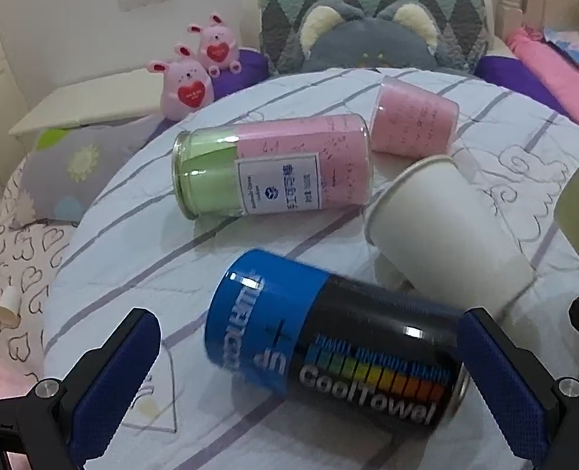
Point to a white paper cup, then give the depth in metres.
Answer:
(449,232), 0.172 metres

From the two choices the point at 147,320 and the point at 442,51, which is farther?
the point at 442,51

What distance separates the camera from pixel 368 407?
0.13 meters

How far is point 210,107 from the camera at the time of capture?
1.330 ft

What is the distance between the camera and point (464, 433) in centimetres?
14.8

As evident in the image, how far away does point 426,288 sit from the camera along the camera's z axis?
181 mm

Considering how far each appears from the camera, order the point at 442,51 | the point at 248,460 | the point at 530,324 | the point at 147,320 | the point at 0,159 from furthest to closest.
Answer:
the point at 0,159
the point at 442,51
the point at 530,324
the point at 248,460
the point at 147,320

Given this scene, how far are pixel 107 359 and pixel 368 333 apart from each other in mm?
93

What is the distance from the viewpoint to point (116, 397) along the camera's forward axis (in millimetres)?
81

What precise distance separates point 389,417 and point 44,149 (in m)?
1.28

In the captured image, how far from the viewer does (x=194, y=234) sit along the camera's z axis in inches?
10.43

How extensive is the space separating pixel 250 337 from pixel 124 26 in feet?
4.88

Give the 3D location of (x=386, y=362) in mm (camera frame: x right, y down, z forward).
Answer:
(36, 49, 127)

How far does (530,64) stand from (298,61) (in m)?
0.68

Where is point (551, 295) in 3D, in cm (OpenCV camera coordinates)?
(16.8, 4.3, 18.8)

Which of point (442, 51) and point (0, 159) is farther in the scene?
point (0, 159)

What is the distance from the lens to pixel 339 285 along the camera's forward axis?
5.94 inches

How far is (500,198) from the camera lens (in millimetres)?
251
